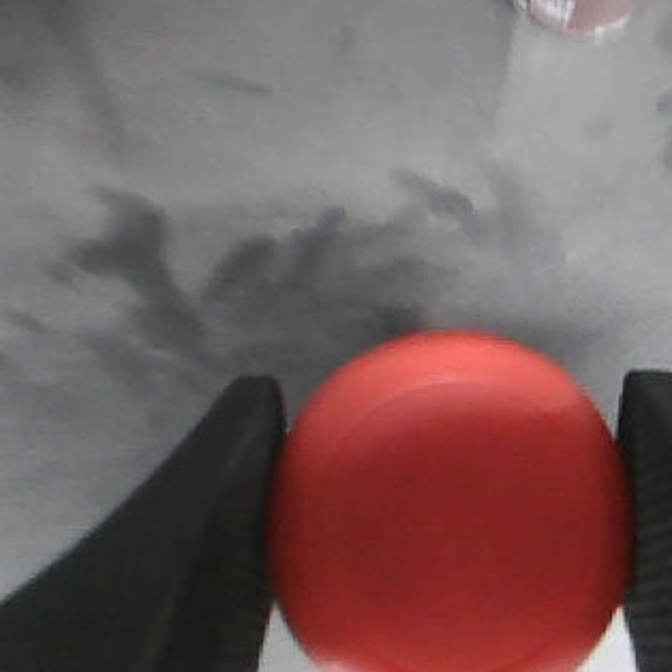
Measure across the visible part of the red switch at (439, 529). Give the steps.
True span ≈ 3.3 cm
Edge pixels: (270, 529), (630, 529)
Span in the image = 630 - 270 = 360 px
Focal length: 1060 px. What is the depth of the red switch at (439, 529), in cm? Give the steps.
Depth = focal length * true span / span in the image = 1060 * 3.3 / 360 = 9.7 cm
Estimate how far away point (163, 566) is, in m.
0.077
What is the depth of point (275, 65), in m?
0.220
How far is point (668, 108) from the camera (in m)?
0.224
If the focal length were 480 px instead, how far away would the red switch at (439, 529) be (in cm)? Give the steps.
Depth = focal length * true span / span in the image = 480 * 3.3 / 360 = 4.4 cm
